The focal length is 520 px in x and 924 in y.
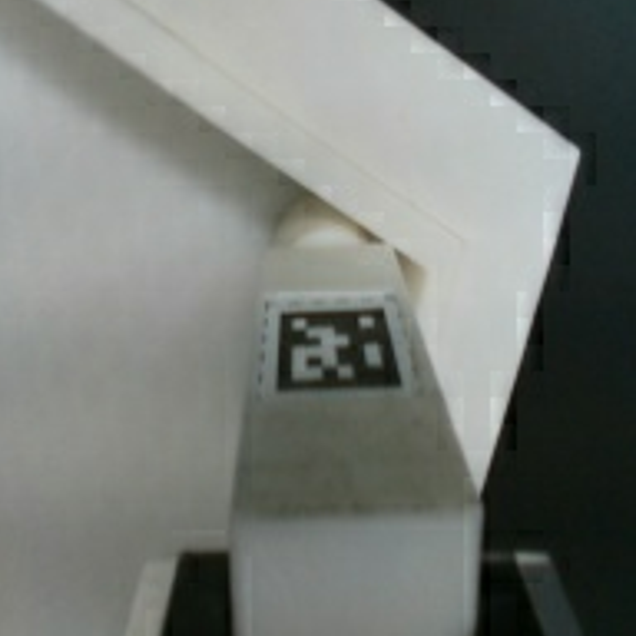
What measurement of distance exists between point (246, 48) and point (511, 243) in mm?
66

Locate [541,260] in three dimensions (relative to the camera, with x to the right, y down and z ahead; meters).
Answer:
(0.052, -0.008, 0.124)

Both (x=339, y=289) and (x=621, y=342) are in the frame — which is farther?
(x=621, y=342)

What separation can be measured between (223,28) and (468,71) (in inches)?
2.12

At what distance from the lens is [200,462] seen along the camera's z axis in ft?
0.517

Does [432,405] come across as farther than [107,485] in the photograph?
No

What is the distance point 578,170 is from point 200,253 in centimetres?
10.8

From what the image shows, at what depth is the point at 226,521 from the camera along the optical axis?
6.37 inches

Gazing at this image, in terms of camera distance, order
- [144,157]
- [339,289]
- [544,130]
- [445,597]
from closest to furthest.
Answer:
[445,597] < [339,289] < [544,130] < [144,157]

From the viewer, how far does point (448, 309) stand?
0.409 ft

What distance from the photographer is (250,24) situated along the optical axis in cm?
11.2

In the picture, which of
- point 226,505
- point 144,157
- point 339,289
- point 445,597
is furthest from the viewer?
point 226,505

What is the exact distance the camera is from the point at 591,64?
145mm

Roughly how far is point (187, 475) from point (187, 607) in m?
0.087

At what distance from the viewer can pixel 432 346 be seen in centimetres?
12.6

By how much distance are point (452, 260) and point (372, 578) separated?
69mm

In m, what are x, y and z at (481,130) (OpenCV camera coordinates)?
(0.037, -0.024, 0.118)

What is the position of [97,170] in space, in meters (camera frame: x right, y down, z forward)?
(-0.059, -0.022, 0.140)

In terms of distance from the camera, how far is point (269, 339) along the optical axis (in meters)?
0.087

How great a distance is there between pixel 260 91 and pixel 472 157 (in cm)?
4.8

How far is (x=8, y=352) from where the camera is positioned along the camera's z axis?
0.148 m

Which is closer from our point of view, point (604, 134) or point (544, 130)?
point (544, 130)

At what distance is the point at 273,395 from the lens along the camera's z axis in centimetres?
7.7
